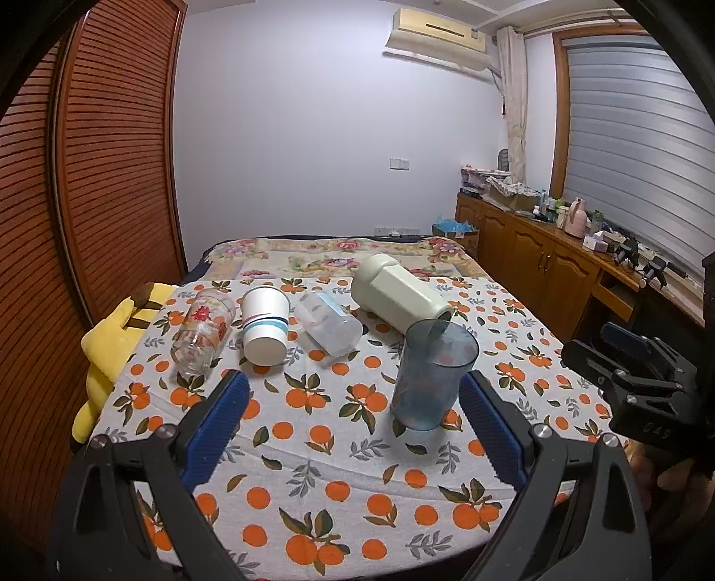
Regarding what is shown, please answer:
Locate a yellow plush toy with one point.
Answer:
(107,353)

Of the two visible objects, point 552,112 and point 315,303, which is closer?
point 315,303

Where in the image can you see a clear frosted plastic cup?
[328,324]

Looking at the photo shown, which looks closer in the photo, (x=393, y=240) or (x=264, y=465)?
(x=264, y=465)

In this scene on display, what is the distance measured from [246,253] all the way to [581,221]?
6.353 feet

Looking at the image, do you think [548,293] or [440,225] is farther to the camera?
[440,225]

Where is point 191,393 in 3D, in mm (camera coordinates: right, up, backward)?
(-188, -110, -260)

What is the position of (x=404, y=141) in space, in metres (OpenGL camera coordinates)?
(0.410, 1.307, -2.016)

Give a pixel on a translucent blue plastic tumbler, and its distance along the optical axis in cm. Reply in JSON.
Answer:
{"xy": [432, 376], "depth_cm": 20.8}

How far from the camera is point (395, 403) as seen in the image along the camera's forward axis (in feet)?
0.839

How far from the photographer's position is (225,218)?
81.75 inches

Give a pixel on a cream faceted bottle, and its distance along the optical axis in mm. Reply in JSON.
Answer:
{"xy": [397, 293], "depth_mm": 363}

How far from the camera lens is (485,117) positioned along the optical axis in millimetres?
1957

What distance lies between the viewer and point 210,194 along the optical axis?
1.943 m

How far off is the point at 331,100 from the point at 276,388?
2.204 metres

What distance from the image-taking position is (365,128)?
1915 mm

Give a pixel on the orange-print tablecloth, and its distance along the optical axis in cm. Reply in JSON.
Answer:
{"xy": [321, 447], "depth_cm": 23.0}

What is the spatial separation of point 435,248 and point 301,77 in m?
1.685

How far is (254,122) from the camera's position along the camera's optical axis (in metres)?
1.728

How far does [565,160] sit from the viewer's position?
4.758ft

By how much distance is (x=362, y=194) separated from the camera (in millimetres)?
2204

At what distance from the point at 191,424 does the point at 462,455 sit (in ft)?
0.817
